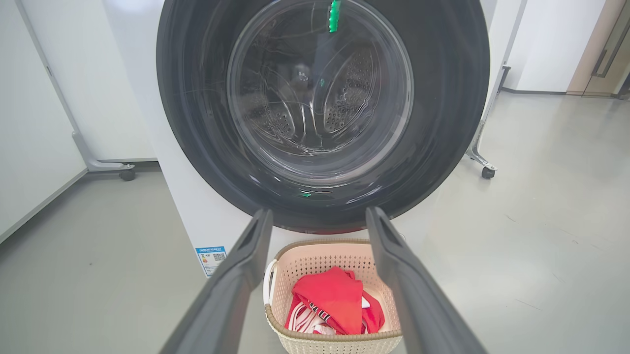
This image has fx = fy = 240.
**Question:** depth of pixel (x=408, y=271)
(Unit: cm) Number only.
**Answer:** 6.9

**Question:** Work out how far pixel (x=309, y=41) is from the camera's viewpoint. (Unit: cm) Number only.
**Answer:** 37.9

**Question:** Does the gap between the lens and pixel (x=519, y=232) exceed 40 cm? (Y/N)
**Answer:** Y

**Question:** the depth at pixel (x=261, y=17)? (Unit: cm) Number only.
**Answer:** 33.8

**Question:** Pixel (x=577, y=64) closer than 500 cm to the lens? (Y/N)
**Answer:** Y

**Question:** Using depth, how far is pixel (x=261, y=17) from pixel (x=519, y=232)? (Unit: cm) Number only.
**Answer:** 96.0

